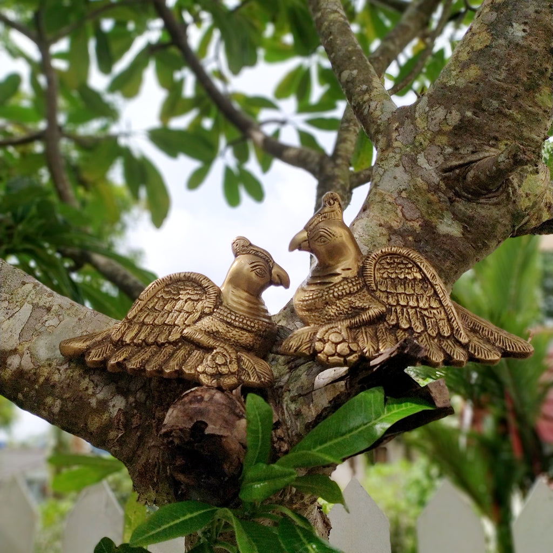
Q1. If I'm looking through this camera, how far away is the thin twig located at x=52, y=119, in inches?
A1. Approximately 53.5 in

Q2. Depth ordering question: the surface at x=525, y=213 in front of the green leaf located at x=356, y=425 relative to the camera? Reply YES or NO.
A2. NO

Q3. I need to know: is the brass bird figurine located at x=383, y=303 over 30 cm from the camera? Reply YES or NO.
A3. YES

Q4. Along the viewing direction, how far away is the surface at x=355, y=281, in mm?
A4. Approximately 605 mm

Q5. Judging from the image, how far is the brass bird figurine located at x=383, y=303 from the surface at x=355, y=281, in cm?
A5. Approximately 2.6 cm

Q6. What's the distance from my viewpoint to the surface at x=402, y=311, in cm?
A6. Approximately 58.7 cm

